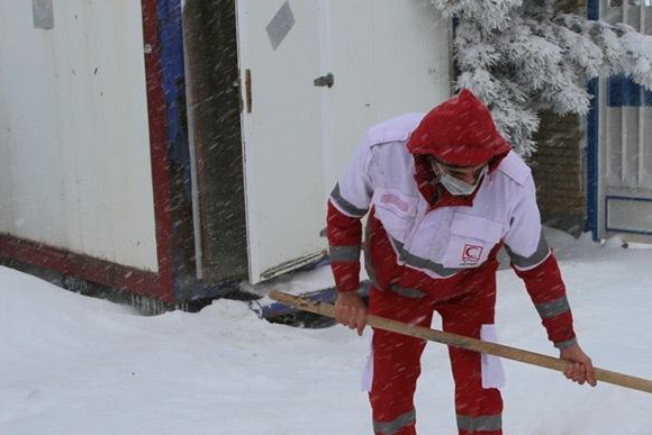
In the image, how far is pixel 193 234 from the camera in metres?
6.71

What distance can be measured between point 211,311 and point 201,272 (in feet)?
0.88

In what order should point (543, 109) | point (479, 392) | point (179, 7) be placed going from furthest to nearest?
point (543, 109) > point (179, 7) > point (479, 392)

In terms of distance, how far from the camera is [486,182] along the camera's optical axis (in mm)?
3585

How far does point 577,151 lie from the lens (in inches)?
335

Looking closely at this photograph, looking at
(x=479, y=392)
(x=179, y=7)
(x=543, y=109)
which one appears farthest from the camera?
(x=543, y=109)

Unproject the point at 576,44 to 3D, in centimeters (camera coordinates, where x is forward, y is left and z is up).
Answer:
(761, -186, 129)

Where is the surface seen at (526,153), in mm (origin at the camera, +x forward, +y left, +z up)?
(7924, -1548, 494)

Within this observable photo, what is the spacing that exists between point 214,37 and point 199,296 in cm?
175

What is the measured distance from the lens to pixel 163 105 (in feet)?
21.1

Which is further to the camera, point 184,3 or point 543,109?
point 543,109

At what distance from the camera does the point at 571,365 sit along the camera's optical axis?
362 centimetres

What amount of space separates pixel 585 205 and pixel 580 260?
71 cm

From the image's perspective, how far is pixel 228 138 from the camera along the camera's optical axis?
6968 mm

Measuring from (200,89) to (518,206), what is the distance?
3.66 meters

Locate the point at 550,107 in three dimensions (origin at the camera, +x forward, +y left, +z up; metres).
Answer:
(8.08, -1.77, 0.87)

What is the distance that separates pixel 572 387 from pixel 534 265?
4.70ft

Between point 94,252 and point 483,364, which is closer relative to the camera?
point 483,364

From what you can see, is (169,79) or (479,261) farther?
(169,79)

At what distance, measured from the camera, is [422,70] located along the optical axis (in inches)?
301

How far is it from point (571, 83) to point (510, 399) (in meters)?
3.34

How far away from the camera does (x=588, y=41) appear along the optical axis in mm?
7657

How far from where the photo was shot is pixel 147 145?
21.5 ft
